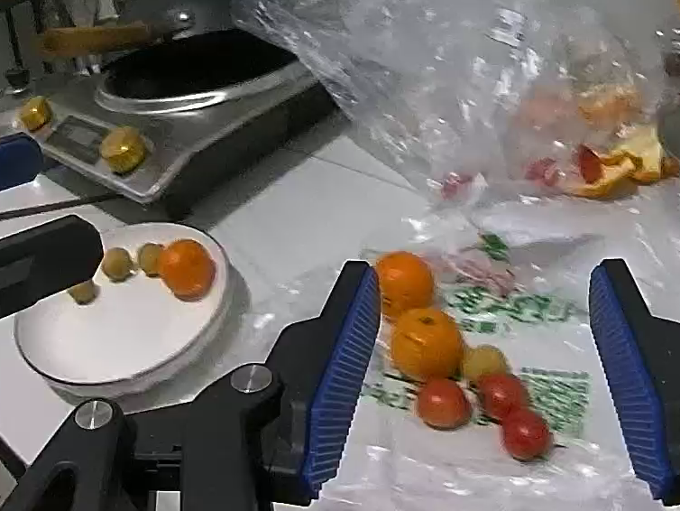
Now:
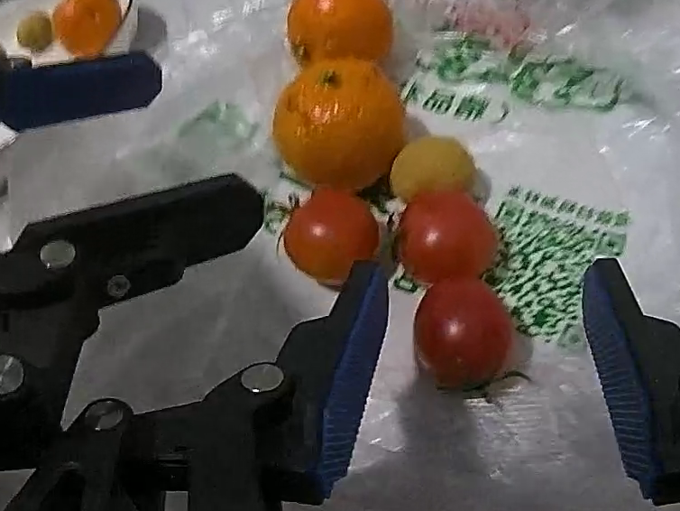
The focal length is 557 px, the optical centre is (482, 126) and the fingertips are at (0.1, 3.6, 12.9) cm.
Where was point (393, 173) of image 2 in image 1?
[464, 367]
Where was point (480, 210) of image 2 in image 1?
[515, 379]
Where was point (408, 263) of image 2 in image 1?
[486, 408]
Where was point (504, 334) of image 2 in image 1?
[547, 429]
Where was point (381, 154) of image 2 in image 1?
[454, 358]
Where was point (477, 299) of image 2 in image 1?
[526, 419]
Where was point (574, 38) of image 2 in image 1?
[541, 283]
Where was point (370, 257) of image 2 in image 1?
[465, 409]
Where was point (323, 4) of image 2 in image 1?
[393, 273]
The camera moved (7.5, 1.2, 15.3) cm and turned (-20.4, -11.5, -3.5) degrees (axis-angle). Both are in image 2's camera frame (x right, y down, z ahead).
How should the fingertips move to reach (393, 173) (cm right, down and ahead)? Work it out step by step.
Match in image 1: (464, 367)
Lens distortion: large, but it mostly cancels out here
With the camera's turn undone = (464, 367) rotated by (20.4, 11.5, 3.5) degrees = (567, 158)
Shift in x = 567 - 393 = 174 px
Pixels from centre = 567 - 482 = 85 px
Depth = (focal length × move right - pixels from centre × move ahead) / shift = (557 × 7.5 - 85 × 15.3) / 174 = (4177.5 - 1300.5) / 174 = 2877 / 174 = 16.5 cm
Right of the camera = (x - centre x) × depth / focal length = (393 - 482) × 16.5 / 557 = -2.6 cm
Down from the camera = (y - centre y) × depth / focal length = (173 - 126) × 16.5 / 557 = 1.4 cm
From the fingertips = (right, down, depth) - fingertips = (-2.6, 1.4, 16.5) - (0.1, 3.6, 12.9) = (-2.7, -2.2, 3.6) cm
Would the fingertips close on that exact spot? no
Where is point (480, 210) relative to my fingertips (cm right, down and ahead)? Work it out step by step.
Match in image 1: (515, 379)
Lens distortion: large, but it mostly cancels out here
With the camera's turn undone = (515, 379) rotated by (20.4, 11.5, 3.5) degrees = (614, 173)
Shift in x = 614 - 480 = 134 px
Pixels from centre = 614 - 482 = 132 px
Depth = (focal length × move right - pixels from centre × move ahead) / shift = (557 × 7.5 - 132 × 15.3) / 134 = (4177.5 - 2019.6) / 134 = 2157.9 / 134 = 16.1 cm
Right of the camera = (x - centre x) × depth / focal length = (480 - 482) × 16.1 / 557 = -0.1 cm
Down from the camera = (y - centre y) × depth / focal length = (210 - 126) × 16.1 / 557 = 2.4 cm
From the fingertips = (right, down, depth) - fingertips = (-0.1, 2.4, 16.1) - (0.1, 3.6, 12.9) = (-0.2, -1.2, 3.2) cm
Would the fingertips close on that exact spot? no
